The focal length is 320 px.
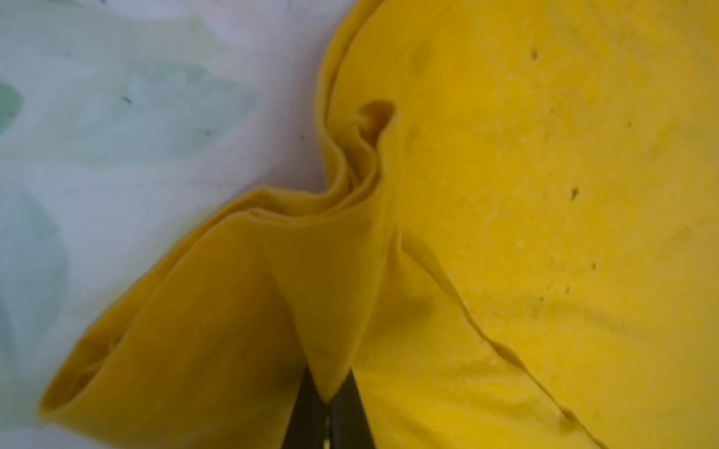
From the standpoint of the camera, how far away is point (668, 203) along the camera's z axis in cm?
16.1

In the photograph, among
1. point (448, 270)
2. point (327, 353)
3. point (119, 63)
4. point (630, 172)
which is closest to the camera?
point (119, 63)

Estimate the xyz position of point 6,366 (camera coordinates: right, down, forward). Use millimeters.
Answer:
(-76, 29, 65)

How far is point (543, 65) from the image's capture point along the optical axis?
110mm

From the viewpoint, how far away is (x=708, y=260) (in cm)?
18.6

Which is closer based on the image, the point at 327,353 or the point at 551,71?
the point at 327,353

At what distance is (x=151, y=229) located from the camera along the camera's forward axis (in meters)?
0.071

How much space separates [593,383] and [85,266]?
0.202 metres

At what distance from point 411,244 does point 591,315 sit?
10.1cm

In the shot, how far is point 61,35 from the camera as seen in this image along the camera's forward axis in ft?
0.180

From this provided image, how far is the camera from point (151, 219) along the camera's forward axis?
0.071 meters

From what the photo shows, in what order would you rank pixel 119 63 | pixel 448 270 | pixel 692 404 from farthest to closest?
1. pixel 692 404
2. pixel 448 270
3. pixel 119 63

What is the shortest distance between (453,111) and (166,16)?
0.079 meters

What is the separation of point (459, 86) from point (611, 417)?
176 millimetres

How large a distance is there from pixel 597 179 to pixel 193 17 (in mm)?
150

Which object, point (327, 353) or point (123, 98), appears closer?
point (123, 98)

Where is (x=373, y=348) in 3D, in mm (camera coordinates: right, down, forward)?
(4, 34, 101)

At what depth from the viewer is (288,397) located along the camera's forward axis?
93 millimetres

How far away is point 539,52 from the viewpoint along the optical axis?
108 mm

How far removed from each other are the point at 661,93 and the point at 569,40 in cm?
6.0

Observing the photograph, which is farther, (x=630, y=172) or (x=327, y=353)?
(x=630, y=172)

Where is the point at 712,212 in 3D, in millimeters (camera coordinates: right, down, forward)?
(173, -7, 178)

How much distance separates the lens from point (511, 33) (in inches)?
3.99
